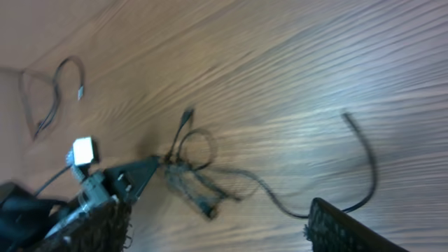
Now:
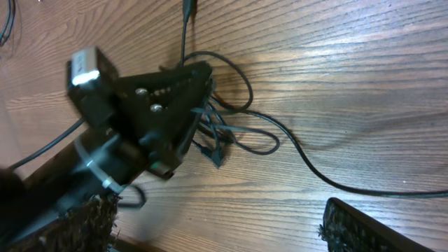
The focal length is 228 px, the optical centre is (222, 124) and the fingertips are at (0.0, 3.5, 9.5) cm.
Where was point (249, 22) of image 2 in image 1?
[228, 109]
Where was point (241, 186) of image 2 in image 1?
[230, 230]
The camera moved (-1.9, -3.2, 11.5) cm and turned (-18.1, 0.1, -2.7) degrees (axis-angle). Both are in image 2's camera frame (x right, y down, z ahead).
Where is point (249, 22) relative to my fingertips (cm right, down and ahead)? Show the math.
Match in image 1: (228, 109)
Lens distortion: small, but there's too little parallax to triangulate reliably
Depth by eye ~ 25.4 cm
Right of the camera ~ 3.1 cm
Down from the camera ~ -11.5 cm
Offset = (right, down, depth) - fingertips = (3.1, -11.5, 25.4) - (0.0, 3.5, 9.5) = (3.1, -15.0, 15.9) cm
Is that point where the fingertips would close? no
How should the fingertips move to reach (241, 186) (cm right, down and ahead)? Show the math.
Match in image 1: (230, 230)
Lens distortion: small
Corrected for the turn = (230, 230) rotated by (18.1, -0.1, 2.7) degrees = (226, 152)
Disparity in y = 152 - 186 = -34 px
Pixels from centre = 152 - 124 = 28 px
Depth = (focal length * move down - pixels from centre * move ahead) / disparity = (228 * (-3.2) - 28 * 11.5) / (-34) = (-729.6 - 322) / (-34) = -1051.6 / (-34) = 30.9 cm
Right of the camera = (x - centre x) * depth / focal length = (241 - 222) * 30.9 / 228 = 2.6 cm
Down from the camera = (y - centre y) * depth / focal length = (186 - 124) * 30.9 / 228 = 8.4 cm
Offset = (right, down, depth) - fingertips = (2.6, 8.4, 30.9) - (0.0, 3.5, 9.5) = (2.6, 4.9, 21.4) cm
Is that point where the fingertips would close? no
